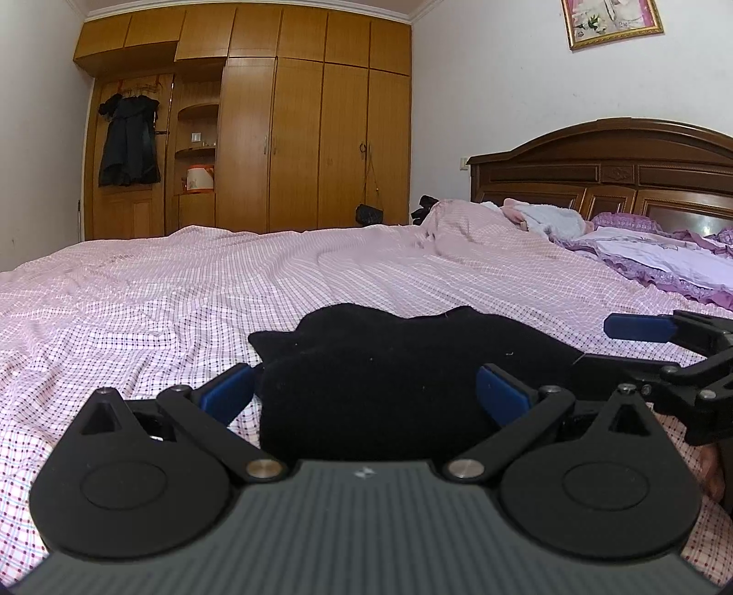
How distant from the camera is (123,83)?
2688 mm

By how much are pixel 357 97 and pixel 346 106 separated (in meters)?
0.16

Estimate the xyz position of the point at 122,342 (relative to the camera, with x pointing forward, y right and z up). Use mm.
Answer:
(349, -280, -50)

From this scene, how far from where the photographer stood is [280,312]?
1.548 feet

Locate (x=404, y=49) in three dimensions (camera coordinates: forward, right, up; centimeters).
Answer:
(289.2, 50.8, 261.0)

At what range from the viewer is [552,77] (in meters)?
1.62

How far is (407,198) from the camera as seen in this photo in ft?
10.58

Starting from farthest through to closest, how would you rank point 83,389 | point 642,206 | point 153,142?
1. point 153,142
2. point 642,206
3. point 83,389

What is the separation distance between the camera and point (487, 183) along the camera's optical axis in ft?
6.89

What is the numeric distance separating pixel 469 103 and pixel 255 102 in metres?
1.77

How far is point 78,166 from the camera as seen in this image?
273.6 centimetres

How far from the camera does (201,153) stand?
299.0 cm

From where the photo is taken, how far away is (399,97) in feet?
9.77

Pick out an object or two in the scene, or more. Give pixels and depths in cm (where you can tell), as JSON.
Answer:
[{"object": "small black garment", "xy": [394, 366]}, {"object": "small black bag", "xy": [369, 213], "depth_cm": 298.7}, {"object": "pink checked bed sheet", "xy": [183, 292], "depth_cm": 55.6}, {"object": "wooden headboard", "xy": [604, 174], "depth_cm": 132.3}, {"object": "wooden wardrobe", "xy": [293, 128], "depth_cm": 267.1}, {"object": "black coat", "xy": [128, 142], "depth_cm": 274.7}]

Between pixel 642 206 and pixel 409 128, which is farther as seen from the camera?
pixel 409 128

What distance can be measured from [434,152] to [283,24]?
74.80 inches

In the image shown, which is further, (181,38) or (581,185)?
(181,38)

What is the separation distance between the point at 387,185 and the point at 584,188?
1.96 m
